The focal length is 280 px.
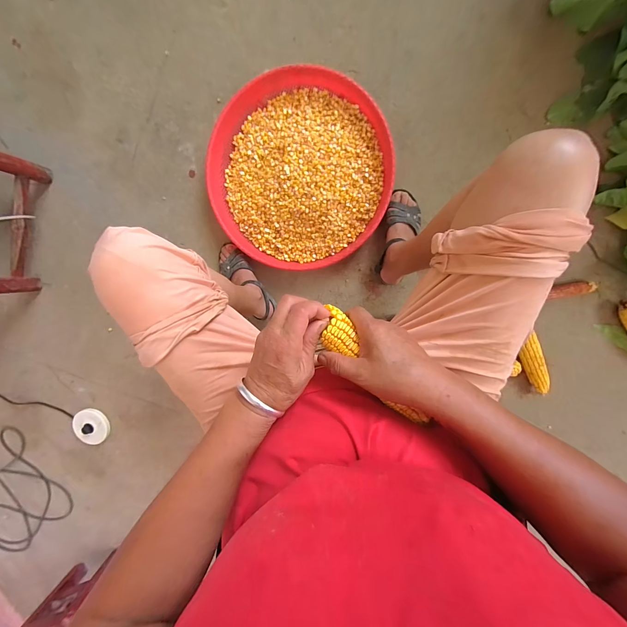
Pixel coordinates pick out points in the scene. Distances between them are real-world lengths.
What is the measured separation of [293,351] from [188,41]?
0.915 m

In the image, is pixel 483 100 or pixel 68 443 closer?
pixel 483 100

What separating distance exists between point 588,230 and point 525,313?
0.101 m

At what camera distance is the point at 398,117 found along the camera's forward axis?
2.283 feet

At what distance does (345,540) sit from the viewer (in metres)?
0.182

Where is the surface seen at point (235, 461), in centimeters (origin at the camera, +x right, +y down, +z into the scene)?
(-7.8, 14.8, 27.9)

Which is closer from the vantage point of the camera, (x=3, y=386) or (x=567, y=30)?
(x=567, y=30)

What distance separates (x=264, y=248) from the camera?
773mm

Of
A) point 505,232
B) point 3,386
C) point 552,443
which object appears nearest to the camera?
point 552,443

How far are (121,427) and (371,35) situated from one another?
1.373 metres

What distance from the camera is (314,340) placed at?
0.308 metres

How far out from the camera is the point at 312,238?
2.457 feet

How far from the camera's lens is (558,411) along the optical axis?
2.550 ft

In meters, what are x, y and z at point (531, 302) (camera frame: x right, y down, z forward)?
(0.244, -0.013, 0.313)

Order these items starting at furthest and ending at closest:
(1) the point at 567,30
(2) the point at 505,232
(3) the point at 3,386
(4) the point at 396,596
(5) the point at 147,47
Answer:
(3) the point at 3,386, (5) the point at 147,47, (1) the point at 567,30, (2) the point at 505,232, (4) the point at 396,596

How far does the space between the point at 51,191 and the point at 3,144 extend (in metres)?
0.213

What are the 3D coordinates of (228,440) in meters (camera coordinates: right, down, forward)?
(-0.085, 0.127, 0.280)

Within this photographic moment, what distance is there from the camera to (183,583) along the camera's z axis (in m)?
0.234

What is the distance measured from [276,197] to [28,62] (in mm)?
858

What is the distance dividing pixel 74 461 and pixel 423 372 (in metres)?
1.254

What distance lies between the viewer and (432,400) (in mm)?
253

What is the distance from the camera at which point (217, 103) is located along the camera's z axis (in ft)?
2.454

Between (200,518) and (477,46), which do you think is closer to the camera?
(200,518)
